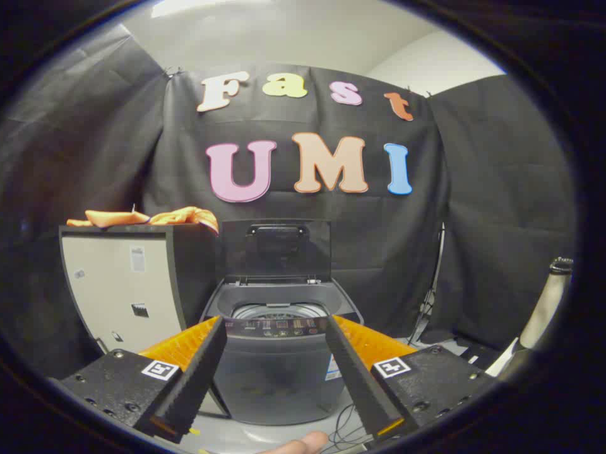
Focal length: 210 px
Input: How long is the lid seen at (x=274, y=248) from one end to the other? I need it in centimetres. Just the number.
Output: 33.6
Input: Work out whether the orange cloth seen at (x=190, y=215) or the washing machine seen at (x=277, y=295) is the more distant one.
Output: washing machine
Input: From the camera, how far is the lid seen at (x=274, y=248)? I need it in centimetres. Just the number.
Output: 63.4
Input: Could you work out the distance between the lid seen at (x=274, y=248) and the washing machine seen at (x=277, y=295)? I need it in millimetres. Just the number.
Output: 169
